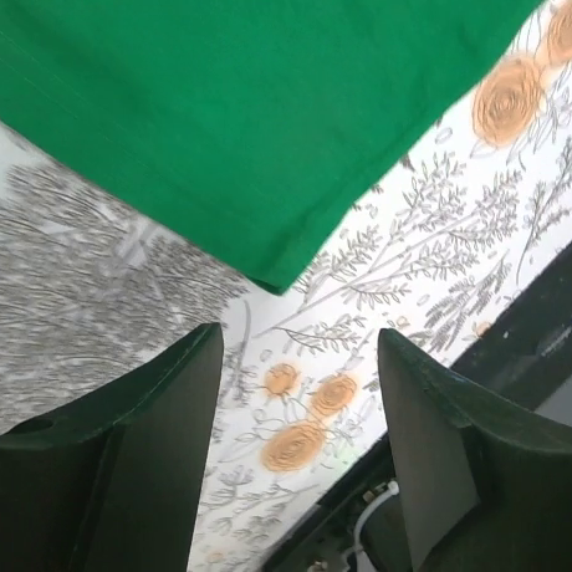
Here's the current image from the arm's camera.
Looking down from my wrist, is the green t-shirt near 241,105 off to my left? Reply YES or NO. YES
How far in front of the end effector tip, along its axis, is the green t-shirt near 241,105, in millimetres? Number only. 78
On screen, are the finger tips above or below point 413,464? above
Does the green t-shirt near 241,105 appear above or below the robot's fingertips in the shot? above
